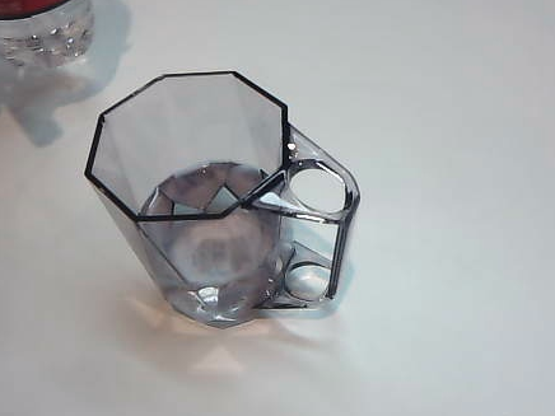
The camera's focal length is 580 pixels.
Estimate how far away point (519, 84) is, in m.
0.367
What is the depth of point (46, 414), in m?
0.268
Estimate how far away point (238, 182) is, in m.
0.286
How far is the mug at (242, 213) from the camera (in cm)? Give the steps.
Actual size: about 12.4 cm
Opposite edges: (156, 79), (303, 307)
Size in the image = sqrt((303 - 156)^2 + (307 - 79)^2) = 271 px
Distance = focal length * actual size / size in the image = 580 * 12.4 / 271 = 26.5 cm
